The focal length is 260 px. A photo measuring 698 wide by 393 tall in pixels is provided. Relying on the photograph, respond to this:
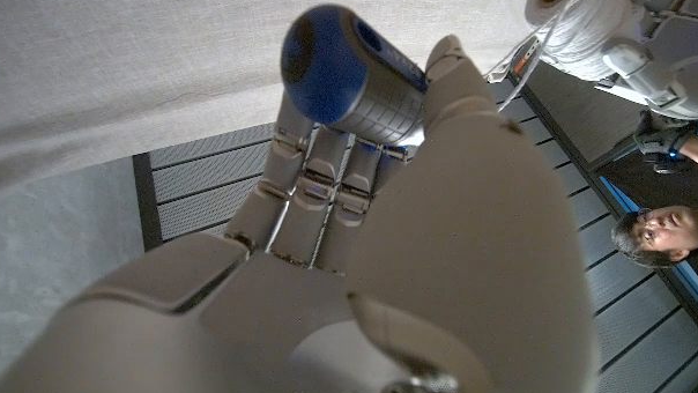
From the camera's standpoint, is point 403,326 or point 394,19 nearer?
point 403,326

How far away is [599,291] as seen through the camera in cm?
146.2

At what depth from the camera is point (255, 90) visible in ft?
2.123

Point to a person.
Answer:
(670, 234)

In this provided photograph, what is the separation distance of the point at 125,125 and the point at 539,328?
781 millimetres

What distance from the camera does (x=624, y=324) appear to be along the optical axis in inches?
55.37

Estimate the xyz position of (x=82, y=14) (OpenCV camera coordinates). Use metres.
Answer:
(-0.404, -0.255, 0.426)

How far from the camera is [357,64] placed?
8.2 centimetres

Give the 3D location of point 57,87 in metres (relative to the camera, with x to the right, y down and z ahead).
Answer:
(-0.515, -0.177, 0.492)

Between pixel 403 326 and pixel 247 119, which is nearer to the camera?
pixel 403 326

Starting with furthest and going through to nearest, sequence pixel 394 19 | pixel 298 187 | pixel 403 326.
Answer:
pixel 394 19
pixel 298 187
pixel 403 326

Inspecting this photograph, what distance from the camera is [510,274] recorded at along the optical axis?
0.156 ft

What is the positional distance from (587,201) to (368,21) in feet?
6.488

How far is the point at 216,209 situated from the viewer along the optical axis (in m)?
1.422

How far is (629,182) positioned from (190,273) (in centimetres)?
239.0

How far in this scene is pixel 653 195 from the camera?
1.467 meters

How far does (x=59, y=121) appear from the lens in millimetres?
543

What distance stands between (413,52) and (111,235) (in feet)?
4.298
